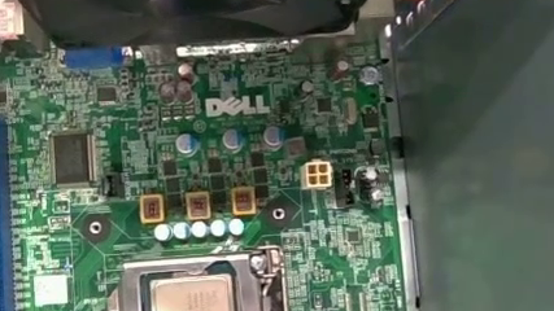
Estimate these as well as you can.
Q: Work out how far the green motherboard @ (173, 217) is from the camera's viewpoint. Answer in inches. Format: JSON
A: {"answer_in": 8.3}
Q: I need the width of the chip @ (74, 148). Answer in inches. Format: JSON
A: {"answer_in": 0.7}
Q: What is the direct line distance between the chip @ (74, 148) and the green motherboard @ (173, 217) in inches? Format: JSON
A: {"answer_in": 1.9}
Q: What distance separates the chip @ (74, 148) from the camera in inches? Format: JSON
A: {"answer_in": 8.3}
